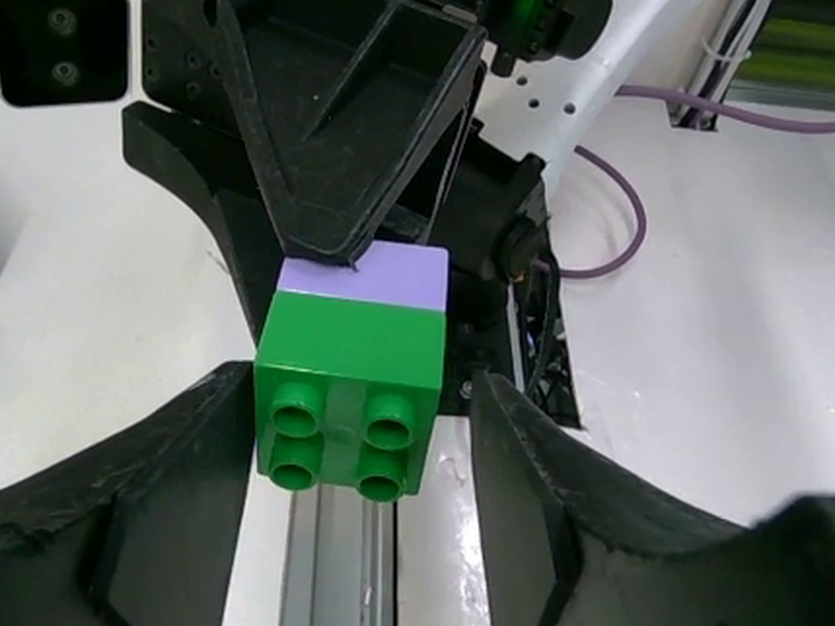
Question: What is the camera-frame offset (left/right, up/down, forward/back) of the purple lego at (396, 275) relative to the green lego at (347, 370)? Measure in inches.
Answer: 0.3 right; 0.6 up; 0.7 forward

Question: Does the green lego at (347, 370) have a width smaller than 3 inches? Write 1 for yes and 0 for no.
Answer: 1

